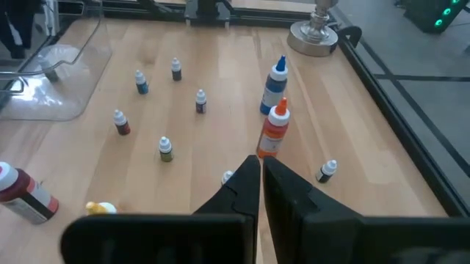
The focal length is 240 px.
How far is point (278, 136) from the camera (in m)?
0.342
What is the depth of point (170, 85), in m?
0.487
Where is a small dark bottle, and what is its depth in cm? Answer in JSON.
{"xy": [175, 62], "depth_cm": 47.5}
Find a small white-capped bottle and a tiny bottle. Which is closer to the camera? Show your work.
Small white-capped bottle: pixel (201, 100), depth ≈ 42.3 cm
Tiny bottle: pixel (327, 171), depth ≈ 35.1 cm
Depths: 35.1 < 42.3
Closer: tiny bottle
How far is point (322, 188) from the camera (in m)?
0.364
